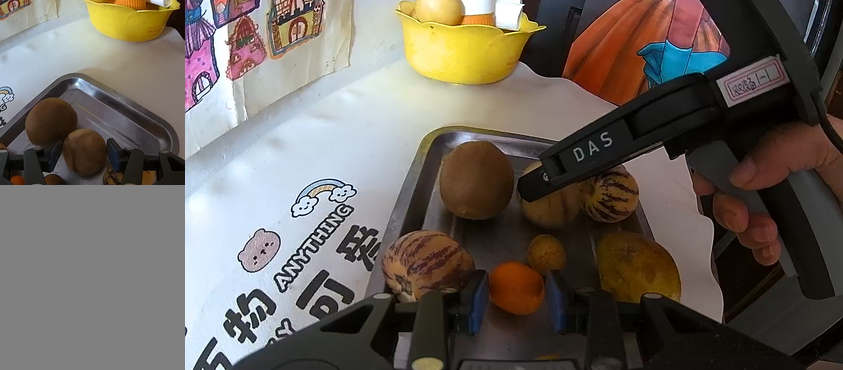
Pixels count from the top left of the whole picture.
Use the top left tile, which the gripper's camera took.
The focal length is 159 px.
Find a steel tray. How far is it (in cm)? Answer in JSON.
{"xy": [124, 106], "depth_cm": 21.5}
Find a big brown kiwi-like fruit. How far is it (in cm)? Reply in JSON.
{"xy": [51, 121], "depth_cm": 17.7}
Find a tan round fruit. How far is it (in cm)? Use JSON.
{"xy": [84, 152], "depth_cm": 12.7}
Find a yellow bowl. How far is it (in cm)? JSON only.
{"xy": [131, 21], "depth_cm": 24.2}
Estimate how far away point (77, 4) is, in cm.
35.1
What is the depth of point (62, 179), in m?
0.168
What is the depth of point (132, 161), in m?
0.079
